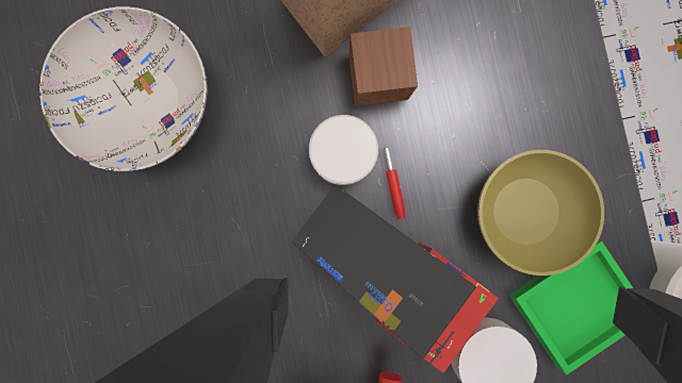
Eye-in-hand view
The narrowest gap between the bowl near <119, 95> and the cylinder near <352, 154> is 3.0 inches.
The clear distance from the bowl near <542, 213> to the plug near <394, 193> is 2.1 inches.
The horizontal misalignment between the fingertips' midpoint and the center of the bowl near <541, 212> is 4.5 inches.
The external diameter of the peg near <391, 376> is 0.6 inches.
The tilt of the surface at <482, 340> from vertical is 90°.
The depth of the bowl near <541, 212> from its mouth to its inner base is 1.0 inches.
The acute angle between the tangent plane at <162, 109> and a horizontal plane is 0°.
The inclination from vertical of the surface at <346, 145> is 90°.
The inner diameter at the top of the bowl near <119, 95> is 4.4 inches.
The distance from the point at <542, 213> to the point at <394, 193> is 4.5 inches.
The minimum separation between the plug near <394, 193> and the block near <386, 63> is 1.4 inches.
